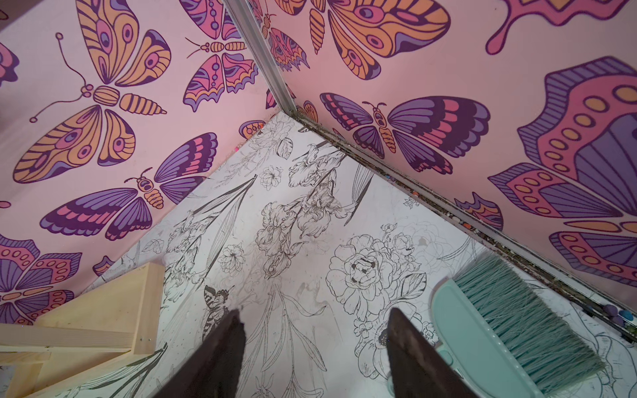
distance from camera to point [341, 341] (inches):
11.8
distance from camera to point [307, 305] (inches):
13.3
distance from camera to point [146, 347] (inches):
14.9
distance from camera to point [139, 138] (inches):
19.0
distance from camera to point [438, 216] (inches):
13.1
